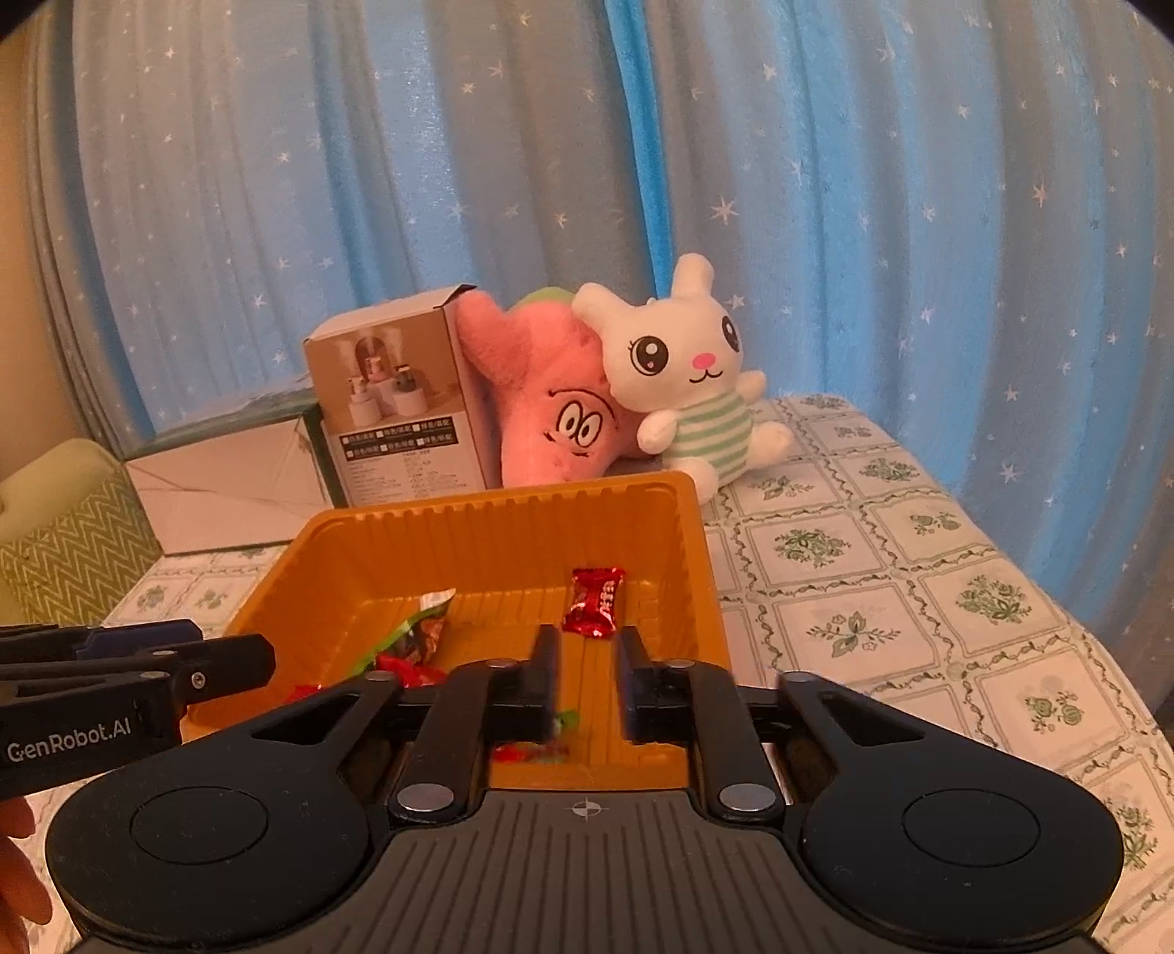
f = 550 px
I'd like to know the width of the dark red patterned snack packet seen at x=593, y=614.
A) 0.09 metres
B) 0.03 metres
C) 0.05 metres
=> B) 0.03 metres
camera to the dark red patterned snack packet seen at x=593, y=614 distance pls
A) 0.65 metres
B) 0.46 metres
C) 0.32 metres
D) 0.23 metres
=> C) 0.32 metres
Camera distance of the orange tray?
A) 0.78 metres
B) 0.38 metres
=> B) 0.38 metres
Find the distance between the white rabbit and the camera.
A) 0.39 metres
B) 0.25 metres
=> A) 0.39 metres
